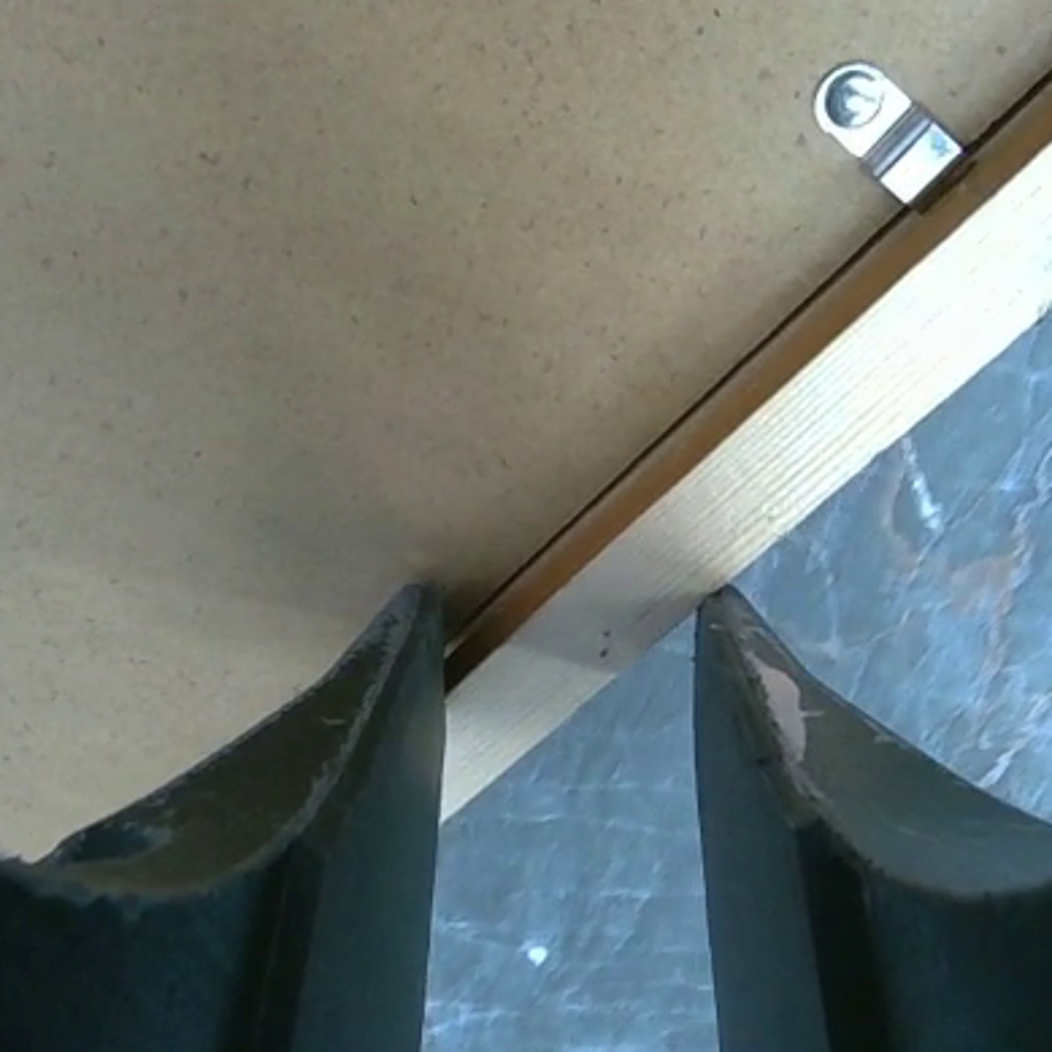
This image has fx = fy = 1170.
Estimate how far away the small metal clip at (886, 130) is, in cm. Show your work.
Actual span: about 1.7 cm
Edge pixels: (826, 73), (938, 179)
Span in the image = sqrt((938 - 826)^2 + (179 - 73)^2) = 154 px
Depth = focal length * actual span / span in the image = 1170 * 1.7 / 154 = 12.9 cm
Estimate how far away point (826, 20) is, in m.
0.12
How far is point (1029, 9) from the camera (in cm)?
11.5
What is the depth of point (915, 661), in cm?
17.4
